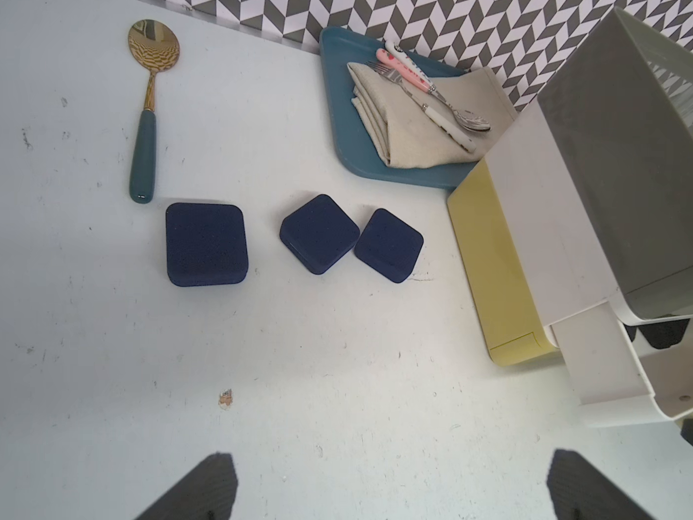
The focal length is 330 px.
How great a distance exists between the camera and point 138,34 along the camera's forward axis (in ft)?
1.141

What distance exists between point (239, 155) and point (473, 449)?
0.345 m

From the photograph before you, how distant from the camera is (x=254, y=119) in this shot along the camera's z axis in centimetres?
37.0

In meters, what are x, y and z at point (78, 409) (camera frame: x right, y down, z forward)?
(-0.168, 0.089, 0.222)

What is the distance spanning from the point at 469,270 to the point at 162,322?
0.295 meters

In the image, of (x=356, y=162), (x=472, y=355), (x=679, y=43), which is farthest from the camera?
(x=679, y=43)

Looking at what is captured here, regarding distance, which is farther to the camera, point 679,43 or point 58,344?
point 679,43

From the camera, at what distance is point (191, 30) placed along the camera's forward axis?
1.256 ft

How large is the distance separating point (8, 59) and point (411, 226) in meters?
0.382

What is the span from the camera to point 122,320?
25.1 centimetres

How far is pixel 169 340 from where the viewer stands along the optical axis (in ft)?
0.832

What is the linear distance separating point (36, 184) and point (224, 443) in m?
0.229

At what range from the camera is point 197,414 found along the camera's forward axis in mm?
239

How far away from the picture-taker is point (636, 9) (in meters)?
0.463

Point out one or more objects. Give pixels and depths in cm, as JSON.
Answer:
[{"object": "blue tray", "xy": [406, 176], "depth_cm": 39.4}, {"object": "folded beige napkin", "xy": [392, 119], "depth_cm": 38.2}, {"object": "gold spoon", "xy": [147, 119], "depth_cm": 31.5}]

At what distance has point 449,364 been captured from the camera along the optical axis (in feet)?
1.050

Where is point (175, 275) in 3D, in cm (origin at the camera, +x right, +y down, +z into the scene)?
(-12.6, 1.2, 26.2)

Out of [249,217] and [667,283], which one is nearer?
[667,283]
